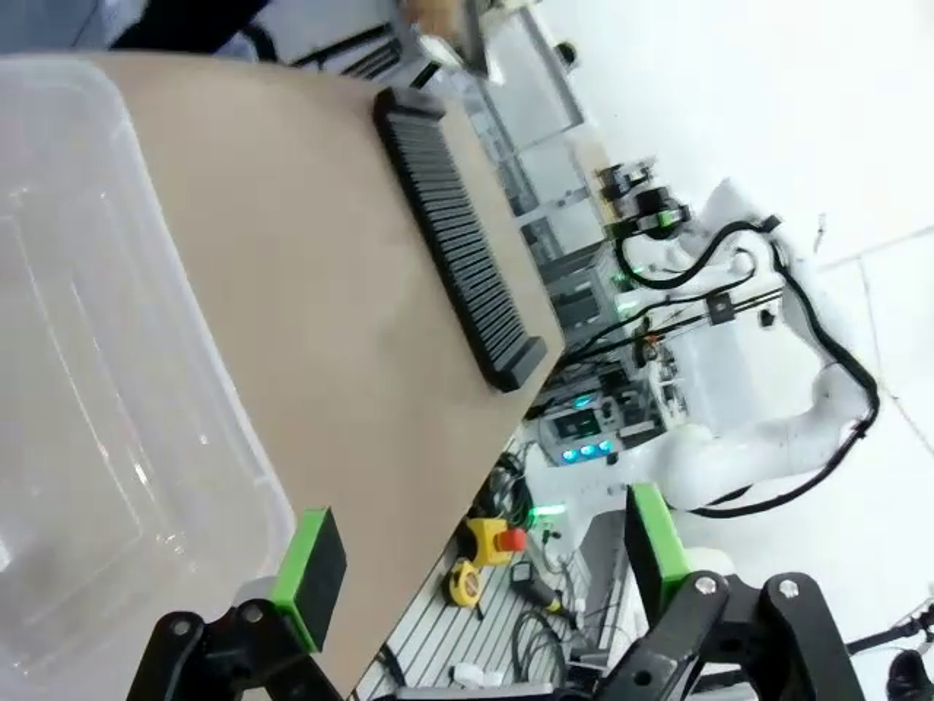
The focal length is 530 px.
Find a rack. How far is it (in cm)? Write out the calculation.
Location: (454, 235)
Edges: (397, 90), (523, 383)
Apparent span = sqrt((523 - 397)**2 + (383 - 90)**2) = 319 px
Physical span ~ 48.0 cm
Depth = focal length * physical span / apparent span = 530 * 48.0 / 319 = 79.7 cm
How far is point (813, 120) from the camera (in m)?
3.173
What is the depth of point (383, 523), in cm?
49.7
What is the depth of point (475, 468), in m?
0.682
